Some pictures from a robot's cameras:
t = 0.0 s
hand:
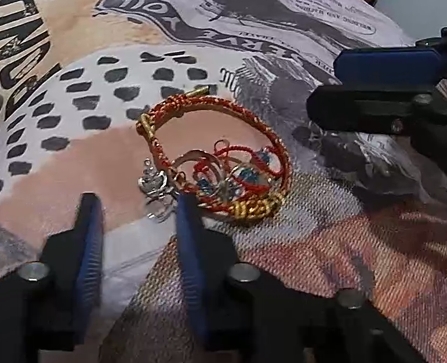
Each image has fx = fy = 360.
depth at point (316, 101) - 5.4 inches
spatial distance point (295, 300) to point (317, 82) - 5.3 inches
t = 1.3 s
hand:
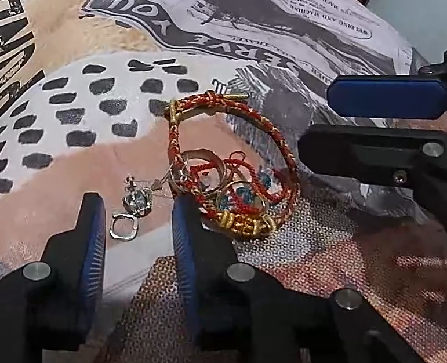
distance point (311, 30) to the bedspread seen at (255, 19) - 1.8 inches
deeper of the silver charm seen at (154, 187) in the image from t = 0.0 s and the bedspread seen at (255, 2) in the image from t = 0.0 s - The bedspread
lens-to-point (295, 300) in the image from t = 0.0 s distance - 3.1 inches
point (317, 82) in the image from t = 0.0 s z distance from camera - 7.2 inches
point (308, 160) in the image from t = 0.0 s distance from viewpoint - 6.1 inches
